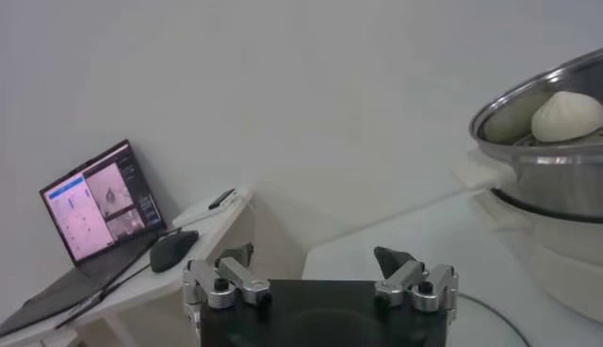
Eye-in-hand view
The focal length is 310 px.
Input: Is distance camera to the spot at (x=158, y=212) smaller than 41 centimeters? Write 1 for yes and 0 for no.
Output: 0
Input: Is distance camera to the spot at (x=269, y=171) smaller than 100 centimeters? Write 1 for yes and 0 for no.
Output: 1
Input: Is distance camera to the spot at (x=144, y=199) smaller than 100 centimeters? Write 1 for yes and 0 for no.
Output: 1
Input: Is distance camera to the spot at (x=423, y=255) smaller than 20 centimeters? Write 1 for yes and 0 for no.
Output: 0
